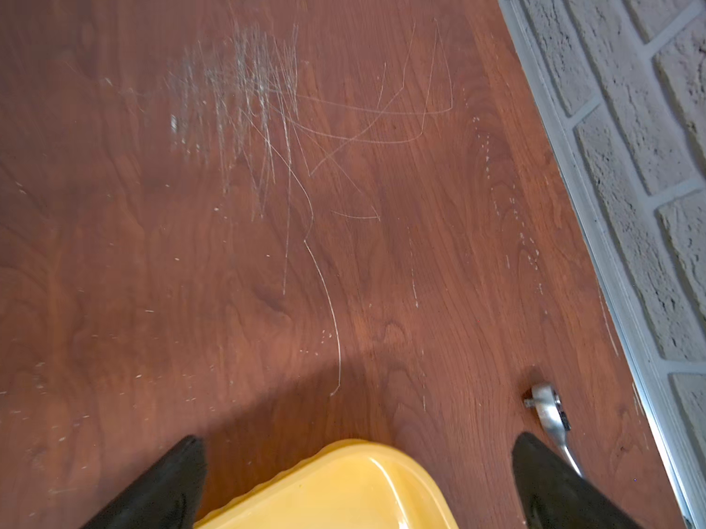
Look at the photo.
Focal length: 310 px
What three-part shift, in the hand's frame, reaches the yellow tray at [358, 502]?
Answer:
left 0.1in, down 5.7in, forward 2.7in
